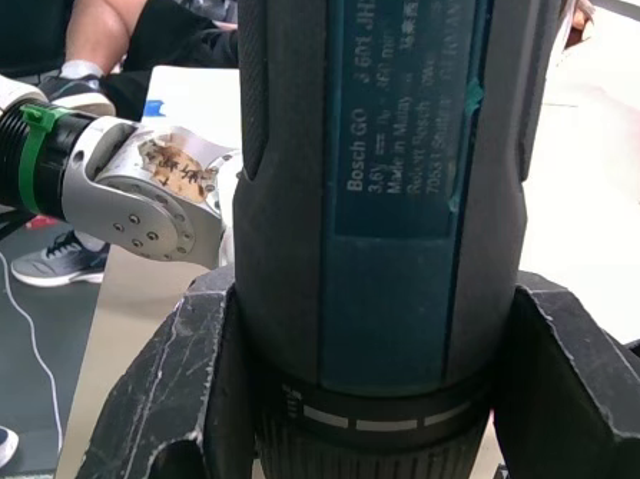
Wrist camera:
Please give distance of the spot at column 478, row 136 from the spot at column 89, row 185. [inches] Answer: 9.0 inches
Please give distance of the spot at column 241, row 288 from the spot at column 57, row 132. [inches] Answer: 8.8 inches
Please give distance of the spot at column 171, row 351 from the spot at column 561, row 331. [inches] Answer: 1.8 inches
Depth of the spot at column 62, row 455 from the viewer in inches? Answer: 8.8 inches
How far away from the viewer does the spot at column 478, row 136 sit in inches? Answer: 2.4 inches
